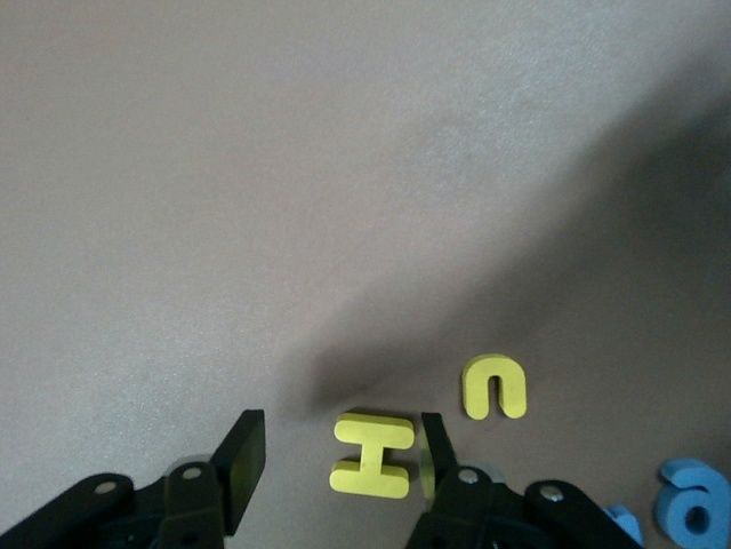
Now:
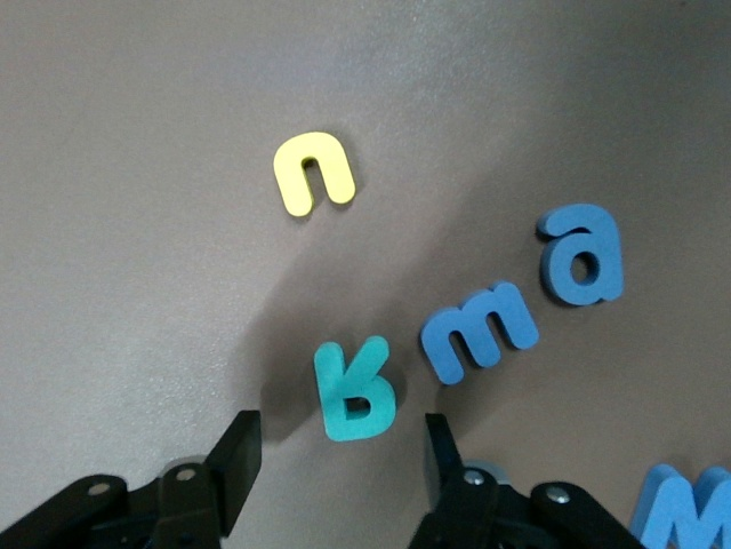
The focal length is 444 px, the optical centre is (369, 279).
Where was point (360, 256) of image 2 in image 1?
[509, 457]
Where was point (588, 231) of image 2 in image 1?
[706, 490]
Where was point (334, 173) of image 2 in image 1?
[512, 393]
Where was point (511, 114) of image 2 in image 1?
[658, 377]
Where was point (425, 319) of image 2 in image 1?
hidden
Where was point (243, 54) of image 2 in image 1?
[460, 278]
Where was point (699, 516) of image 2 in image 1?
out of view
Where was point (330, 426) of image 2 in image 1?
out of view
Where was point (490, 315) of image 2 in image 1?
hidden
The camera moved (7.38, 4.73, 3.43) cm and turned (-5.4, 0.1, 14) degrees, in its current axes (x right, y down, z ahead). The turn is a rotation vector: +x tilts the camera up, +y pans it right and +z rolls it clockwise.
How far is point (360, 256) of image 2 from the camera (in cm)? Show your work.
Match in image 1: (509, 457)
Lens distortion: small
With the camera's turn undone = (509, 457) rotated by (5.4, -0.1, -14) degrees = (537, 373)
Parallax in x = 537 - 360 = 177 px
Pixels from centre = 537 - 369 = 168 px
Depth = (focal length * move right - pixels from centre * move ahead) / parallax = (444 * 7.38 - 168 * 3.43) / 177 = (3276.72 - 576.24) / 177 = 2700.48 / 177 = 15.3 cm
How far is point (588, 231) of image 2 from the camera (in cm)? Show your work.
Match in image 1: (706, 490)
Lens distortion: small
With the camera's turn undone = (706, 490) rotated by (5.4, -0.1, -14) degrees = (729, 358)
Parallax in x = 729 - 588 = 141 px
Pixels from centre = 729 - 369 = 360 px
Depth = (focal length * move right - pixels from centre * move ahead) / parallax = (444 * 7.38 - 360 * 3.43) / 141 = (3276.72 - 1234.8) / 141 = 2041.92 / 141 = 14.5 cm
